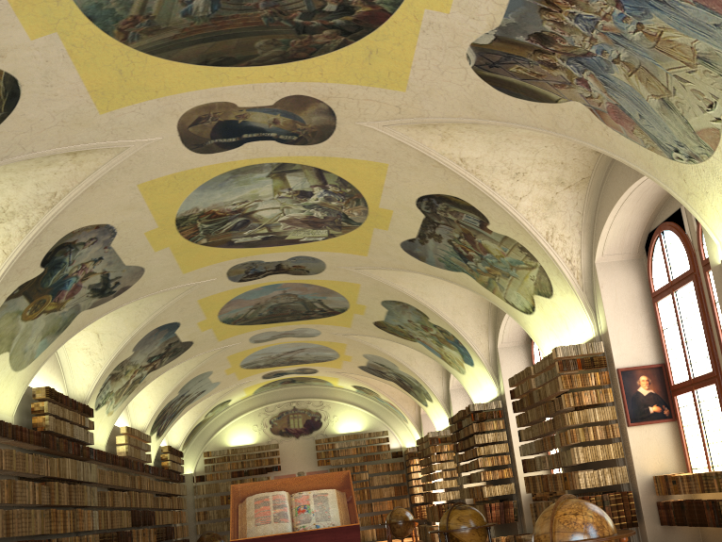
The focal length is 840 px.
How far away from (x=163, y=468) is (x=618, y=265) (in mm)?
22782

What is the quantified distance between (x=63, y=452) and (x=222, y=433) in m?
20.7

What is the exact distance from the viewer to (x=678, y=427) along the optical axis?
45.9ft

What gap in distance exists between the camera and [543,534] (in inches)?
340

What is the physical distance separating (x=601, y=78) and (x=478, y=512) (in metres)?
8.48

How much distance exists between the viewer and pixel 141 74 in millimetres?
11054

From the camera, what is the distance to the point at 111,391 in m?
22.9

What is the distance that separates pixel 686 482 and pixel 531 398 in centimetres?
412

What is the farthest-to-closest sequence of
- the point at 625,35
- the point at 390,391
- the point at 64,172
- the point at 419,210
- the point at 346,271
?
the point at 390,391, the point at 346,271, the point at 419,210, the point at 64,172, the point at 625,35

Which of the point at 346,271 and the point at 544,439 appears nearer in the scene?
the point at 544,439

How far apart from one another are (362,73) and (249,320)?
14634mm

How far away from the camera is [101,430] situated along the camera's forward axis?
23592mm

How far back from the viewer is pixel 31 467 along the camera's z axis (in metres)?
15.9

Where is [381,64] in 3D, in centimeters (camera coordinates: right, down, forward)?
(28, -277, 1137)

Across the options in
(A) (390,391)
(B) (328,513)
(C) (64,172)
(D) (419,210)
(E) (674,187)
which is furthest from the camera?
(A) (390,391)

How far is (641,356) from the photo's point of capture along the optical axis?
14.3 meters

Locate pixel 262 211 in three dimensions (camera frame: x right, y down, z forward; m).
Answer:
(-1.96, -1.18, 16.74)

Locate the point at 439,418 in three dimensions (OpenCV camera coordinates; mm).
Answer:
(2985, 5578, 31432)

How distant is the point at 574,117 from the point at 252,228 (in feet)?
27.6

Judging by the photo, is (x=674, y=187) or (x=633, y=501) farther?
(x=633, y=501)

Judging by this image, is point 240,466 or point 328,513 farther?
point 240,466

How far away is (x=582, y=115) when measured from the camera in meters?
10.9

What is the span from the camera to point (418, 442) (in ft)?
106
